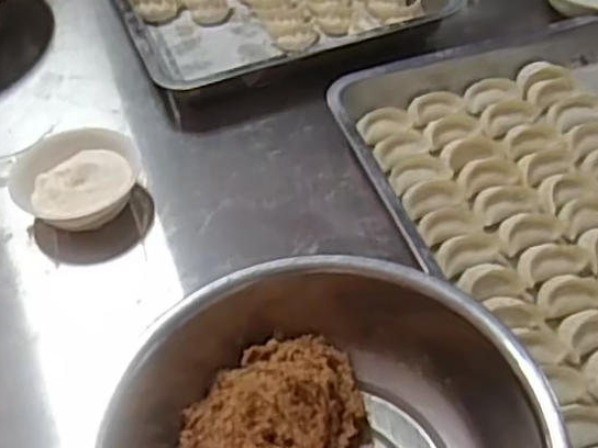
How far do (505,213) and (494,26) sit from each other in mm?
318

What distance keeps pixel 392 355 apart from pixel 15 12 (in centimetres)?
62.4

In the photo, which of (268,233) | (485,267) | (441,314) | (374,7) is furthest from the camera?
(374,7)

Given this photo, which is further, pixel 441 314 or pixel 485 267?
pixel 485 267

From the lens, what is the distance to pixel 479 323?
0.510m

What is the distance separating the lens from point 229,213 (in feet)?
2.258

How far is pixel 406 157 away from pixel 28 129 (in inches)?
14.86

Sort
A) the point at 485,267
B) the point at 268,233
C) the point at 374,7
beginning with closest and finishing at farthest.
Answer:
the point at 485,267
the point at 268,233
the point at 374,7

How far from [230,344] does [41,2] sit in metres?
0.565

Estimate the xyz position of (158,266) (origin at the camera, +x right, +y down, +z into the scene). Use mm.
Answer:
(-117, 35, 655)

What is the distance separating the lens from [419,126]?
728mm

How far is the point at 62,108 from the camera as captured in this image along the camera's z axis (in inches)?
31.23

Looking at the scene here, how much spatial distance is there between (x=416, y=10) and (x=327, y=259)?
417 mm

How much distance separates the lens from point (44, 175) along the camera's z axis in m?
0.694

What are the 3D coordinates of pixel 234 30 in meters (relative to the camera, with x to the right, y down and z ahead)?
(-0.072, -0.220, 0.871)

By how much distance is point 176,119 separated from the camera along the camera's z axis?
80.4 centimetres

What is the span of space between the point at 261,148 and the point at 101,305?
214 mm

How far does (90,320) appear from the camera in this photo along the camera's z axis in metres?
0.615

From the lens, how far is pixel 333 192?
0.700 m

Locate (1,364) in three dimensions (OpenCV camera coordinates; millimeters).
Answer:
(-225, 106, 596)

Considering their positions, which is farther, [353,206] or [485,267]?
[353,206]

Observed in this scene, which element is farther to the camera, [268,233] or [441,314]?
[268,233]

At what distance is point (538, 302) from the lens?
1.956 feet
